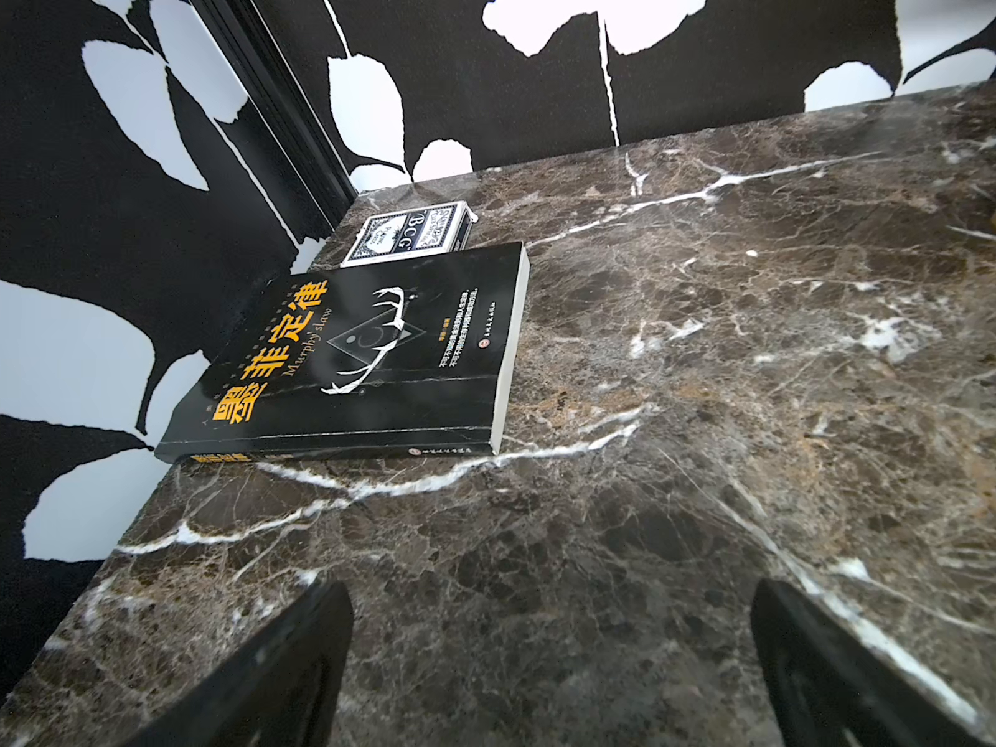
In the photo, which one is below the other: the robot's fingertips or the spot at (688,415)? The robot's fingertips
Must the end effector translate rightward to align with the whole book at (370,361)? No
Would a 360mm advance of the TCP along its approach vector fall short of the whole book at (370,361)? No
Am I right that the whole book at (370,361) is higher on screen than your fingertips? Yes
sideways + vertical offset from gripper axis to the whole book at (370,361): 105mm left, 24mm down
